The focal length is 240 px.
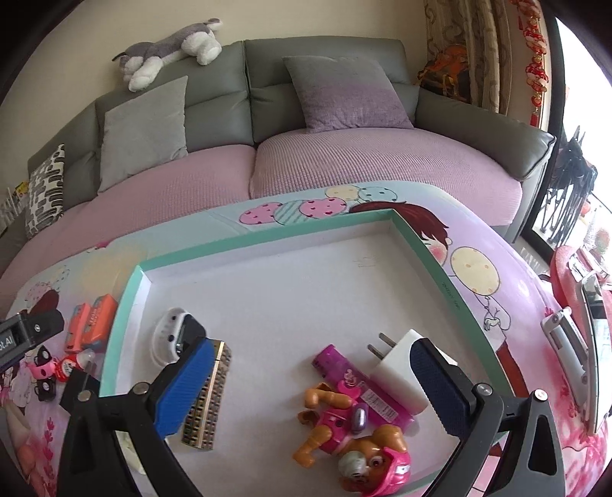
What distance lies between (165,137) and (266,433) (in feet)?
2.881

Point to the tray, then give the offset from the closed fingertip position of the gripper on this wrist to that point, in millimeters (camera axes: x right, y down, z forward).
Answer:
[268, 233], offset (-42, -72, 98)

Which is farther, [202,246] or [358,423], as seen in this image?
[202,246]

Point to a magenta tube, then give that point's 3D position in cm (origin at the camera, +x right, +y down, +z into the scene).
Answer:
[360, 382], at (3.2, 7.2, 13.5)

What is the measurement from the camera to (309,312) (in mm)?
190

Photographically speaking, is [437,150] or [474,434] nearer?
[474,434]

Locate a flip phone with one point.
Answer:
(566, 344)

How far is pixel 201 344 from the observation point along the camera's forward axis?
0.097 metres

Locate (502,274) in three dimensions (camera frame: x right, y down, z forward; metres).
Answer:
(0.204, 0.005, 0.190)

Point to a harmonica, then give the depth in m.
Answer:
[209, 401], 0.123 m

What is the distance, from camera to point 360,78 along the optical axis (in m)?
0.630

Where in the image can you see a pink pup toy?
(352,432)

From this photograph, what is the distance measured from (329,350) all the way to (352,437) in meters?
0.063

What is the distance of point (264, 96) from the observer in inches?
28.29

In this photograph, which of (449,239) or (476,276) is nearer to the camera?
(476,276)

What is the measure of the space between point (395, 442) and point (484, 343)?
0.094 meters

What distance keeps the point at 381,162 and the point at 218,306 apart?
0.425 meters

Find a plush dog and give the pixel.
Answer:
[172, 46]

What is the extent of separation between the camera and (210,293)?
21.2 centimetres

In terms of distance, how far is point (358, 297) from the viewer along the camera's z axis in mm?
196

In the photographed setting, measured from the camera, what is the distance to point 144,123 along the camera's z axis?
562 millimetres

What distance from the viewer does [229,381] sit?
152mm

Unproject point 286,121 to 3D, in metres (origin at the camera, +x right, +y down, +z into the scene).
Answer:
(-0.089, -0.553, 0.748)
